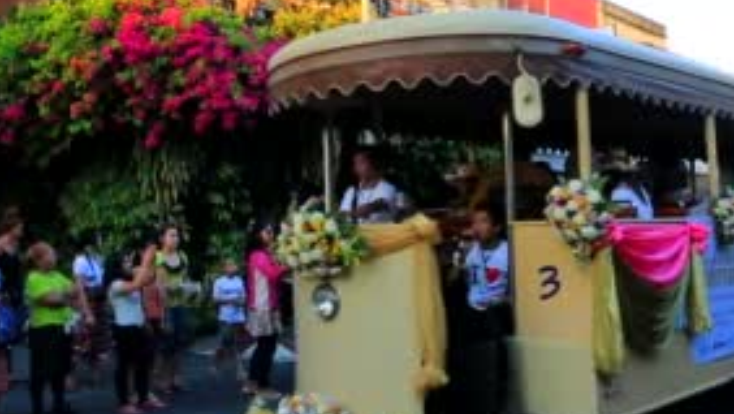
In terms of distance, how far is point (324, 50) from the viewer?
5868mm

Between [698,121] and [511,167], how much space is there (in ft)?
11.0

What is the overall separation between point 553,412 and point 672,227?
1.60m

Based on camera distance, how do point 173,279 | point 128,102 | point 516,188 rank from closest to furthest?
point 516,188 < point 173,279 < point 128,102

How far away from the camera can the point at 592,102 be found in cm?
785

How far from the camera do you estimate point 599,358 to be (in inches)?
216

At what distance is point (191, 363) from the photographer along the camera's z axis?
11.3 m

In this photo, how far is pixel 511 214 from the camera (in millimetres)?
6210

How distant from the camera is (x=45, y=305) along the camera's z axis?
7.66 meters

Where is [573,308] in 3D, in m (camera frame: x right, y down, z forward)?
(1.23, 0.60, 5.63)

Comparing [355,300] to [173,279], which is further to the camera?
[173,279]

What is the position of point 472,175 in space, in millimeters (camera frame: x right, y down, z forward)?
(851, -262, 7558)

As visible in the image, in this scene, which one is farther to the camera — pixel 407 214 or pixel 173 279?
pixel 173 279

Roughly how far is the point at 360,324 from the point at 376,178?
4.39 feet

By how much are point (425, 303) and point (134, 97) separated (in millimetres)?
7621

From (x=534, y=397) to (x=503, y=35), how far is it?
7.27 ft

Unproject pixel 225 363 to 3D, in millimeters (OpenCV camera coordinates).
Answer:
(-1711, 1864, 10927)

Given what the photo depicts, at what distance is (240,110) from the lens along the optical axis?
38.7 ft

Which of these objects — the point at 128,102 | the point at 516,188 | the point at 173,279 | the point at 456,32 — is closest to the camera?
the point at 456,32

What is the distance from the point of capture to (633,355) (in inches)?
238

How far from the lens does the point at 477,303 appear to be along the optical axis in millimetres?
5872

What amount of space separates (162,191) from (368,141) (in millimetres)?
5671
